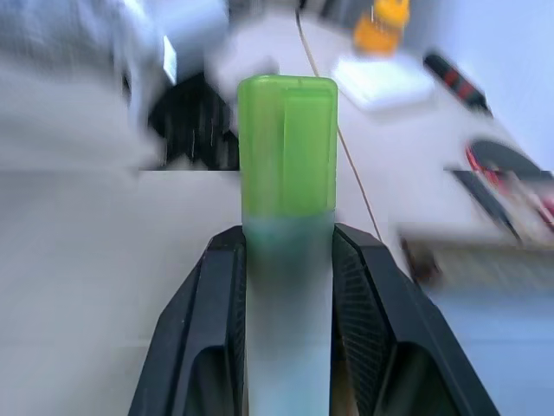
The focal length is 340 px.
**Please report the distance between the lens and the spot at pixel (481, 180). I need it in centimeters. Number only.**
44.4

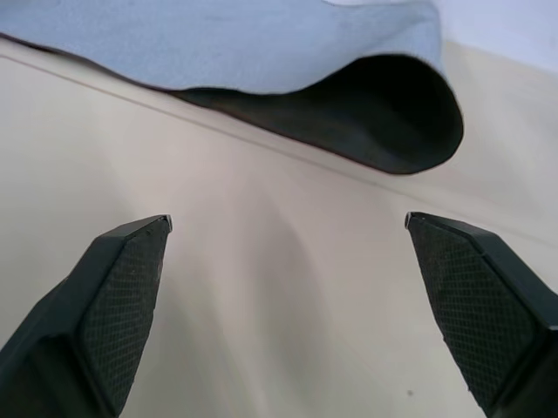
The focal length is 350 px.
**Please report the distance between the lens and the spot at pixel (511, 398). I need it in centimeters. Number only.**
6.2

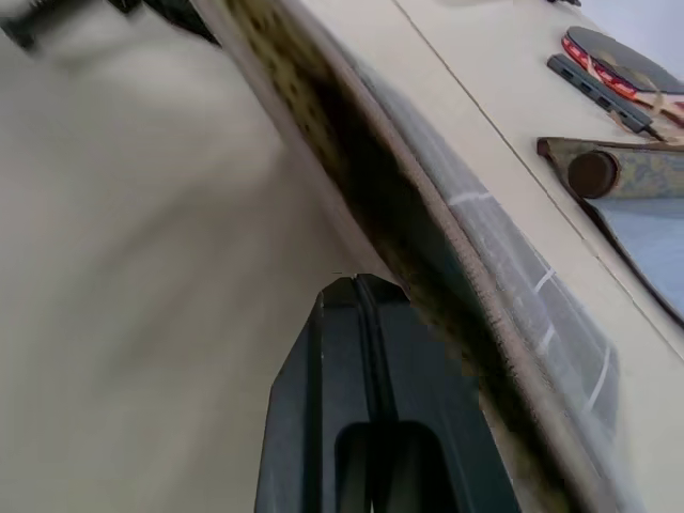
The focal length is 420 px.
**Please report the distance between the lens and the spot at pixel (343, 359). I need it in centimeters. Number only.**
6.7

